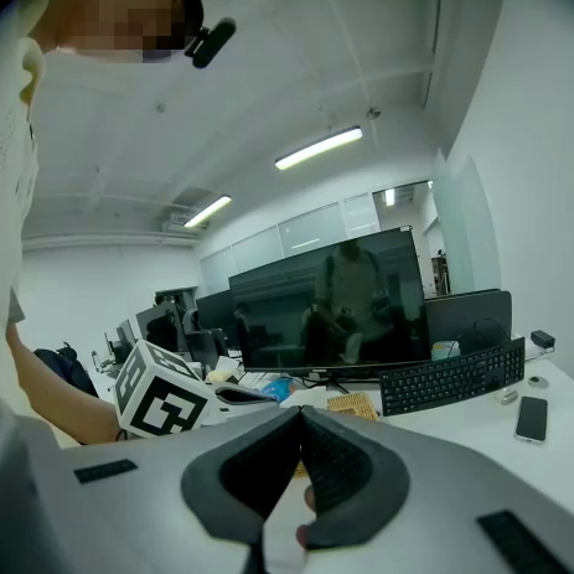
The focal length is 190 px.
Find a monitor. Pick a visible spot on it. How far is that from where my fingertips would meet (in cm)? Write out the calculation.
Where the fingertips would meet: pixel (293, 401), depth ≈ 10.7 cm
Monitor: pixel (342, 308), depth ≈ 50.2 cm
Ahead = object depth - fingertip depth = 50.2 - 10.7 = 39.5 cm
Right of the fingertips ≈ 11.1 cm
Down from the fingertips ≈ -6.8 cm
Straight-line distance = √(ahead² + right² + down²) = √(39.5² + 11.1² + (-6.8)²) = 41.6 cm
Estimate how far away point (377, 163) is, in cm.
226.8
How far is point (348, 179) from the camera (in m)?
2.492
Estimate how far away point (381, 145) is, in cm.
216.0
